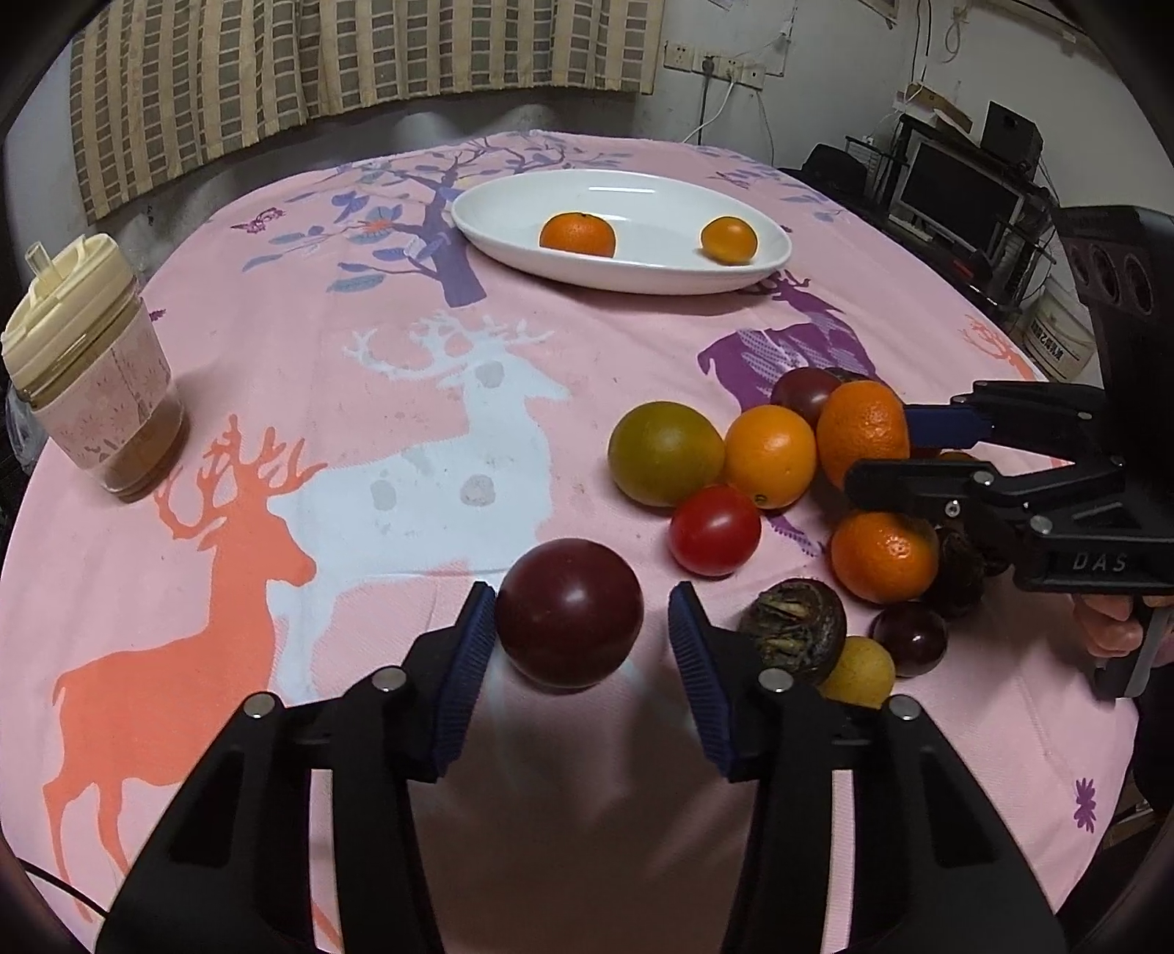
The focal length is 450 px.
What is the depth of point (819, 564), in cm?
15.3
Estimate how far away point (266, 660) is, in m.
0.113
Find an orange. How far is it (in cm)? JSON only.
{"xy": [858, 429], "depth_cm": 13.3}
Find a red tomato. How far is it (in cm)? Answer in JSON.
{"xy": [715, 530], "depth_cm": 13.4}
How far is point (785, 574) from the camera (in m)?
0.150
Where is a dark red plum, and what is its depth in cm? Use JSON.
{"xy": [569, 613], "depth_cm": 10.4}
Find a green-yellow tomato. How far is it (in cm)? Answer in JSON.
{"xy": [664, 454], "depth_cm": 14.5}
